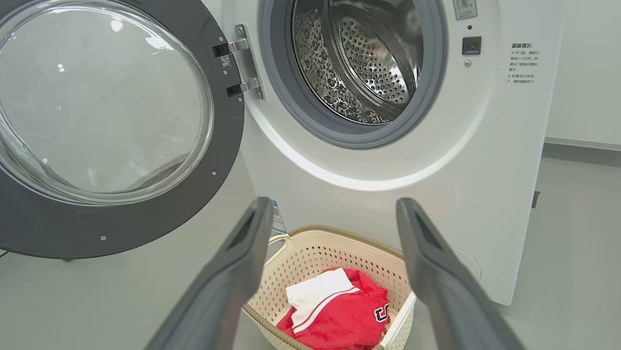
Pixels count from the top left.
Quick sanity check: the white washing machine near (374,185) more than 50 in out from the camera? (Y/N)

N.

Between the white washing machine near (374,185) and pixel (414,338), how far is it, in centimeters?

About 29.4 cm.

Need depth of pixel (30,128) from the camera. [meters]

About 0.412 m.

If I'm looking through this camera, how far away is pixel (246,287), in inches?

About 3.3 in.

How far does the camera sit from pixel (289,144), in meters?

About 0.679 m.

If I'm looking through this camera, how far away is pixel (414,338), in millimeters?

About 559 mm.

